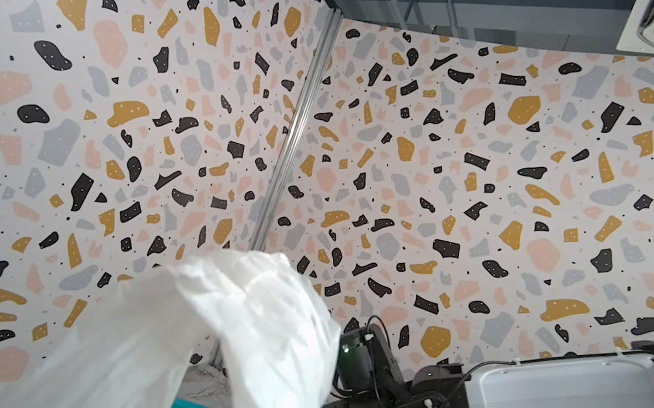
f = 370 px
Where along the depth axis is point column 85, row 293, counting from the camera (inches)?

24.0

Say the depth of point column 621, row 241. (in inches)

28.1

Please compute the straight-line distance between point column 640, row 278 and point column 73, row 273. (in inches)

38.9

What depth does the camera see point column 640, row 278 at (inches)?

27.1

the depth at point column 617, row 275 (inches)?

27.7

